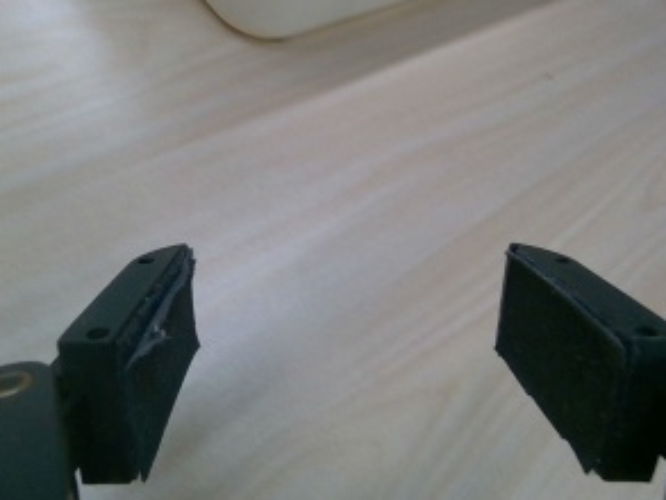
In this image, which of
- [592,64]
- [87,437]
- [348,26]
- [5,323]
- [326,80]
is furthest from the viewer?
[592,64]

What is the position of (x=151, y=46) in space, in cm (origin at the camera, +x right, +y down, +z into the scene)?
(-7.3, -8.2, 19.2)

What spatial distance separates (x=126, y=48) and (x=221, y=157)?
63 mm

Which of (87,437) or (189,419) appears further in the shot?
(189,419)

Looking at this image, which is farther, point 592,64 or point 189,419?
point 592,64

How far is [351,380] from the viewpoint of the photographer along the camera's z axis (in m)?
0.15

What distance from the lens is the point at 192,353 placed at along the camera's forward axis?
0.324ft

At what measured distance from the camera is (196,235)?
0.521 feet

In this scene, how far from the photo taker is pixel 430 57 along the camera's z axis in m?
0.24

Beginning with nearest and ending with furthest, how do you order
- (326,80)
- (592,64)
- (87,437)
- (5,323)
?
(87,437) → (5,323) → (326,80) → (592,64)

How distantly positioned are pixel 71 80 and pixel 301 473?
15.6 centimetres

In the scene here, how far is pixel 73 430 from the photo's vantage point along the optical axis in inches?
2.58

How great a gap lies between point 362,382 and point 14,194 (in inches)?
4.87

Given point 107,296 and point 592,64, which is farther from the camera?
point 592,64

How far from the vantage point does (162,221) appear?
158 mm

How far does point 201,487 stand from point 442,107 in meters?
0.18

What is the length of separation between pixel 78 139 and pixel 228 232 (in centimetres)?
6.2

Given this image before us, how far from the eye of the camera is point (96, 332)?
0.07 metres

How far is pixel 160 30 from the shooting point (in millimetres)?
198

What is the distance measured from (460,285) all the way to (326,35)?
5.09 inches

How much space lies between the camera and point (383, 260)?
0.17 metres

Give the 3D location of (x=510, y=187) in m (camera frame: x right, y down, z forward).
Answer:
(0.074, -0.026, 0.211)

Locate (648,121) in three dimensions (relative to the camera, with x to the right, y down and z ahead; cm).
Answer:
(16.3, -6.7, 26.4)
